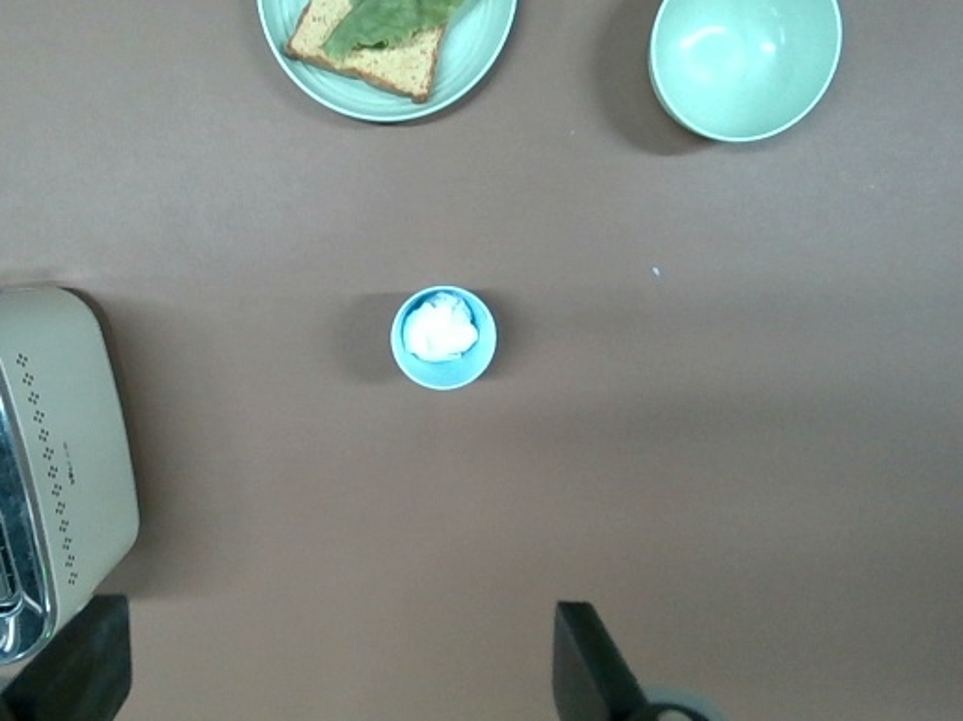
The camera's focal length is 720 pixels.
Query: From the camera's view, to sweep the toaster away from the gripper, do you sweep to the right?
Result: No
Query: If a pointer moved straight across the picture from right to left, would it pass the toaster before the white-filled cup?
Result: No
Query: If you slide a sheet of paper up over the printed photo from its bottom edge, which of the toaster or the white-filled cup gets hidden first?
Result: The toaster
Query: To tap the white-filled cup on the edge nearest to the gripper, which edge should the gripper aim for, left or right as seen by the camera?
Result: Left
Query: If the photo were a map with north at the top, would the toaster be south of the white-filled cup?
Result: Yes
